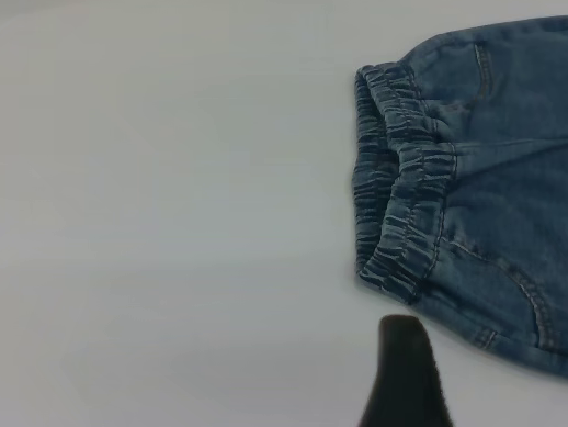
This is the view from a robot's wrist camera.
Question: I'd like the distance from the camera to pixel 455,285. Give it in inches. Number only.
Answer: 18.4

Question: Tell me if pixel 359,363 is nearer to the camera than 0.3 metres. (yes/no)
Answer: No

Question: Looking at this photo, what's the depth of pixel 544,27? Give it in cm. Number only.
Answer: 65.1

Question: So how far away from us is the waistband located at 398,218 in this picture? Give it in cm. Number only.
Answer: 49.4

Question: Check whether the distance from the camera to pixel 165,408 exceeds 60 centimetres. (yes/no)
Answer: No

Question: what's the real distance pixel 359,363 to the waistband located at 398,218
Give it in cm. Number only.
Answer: 11.1

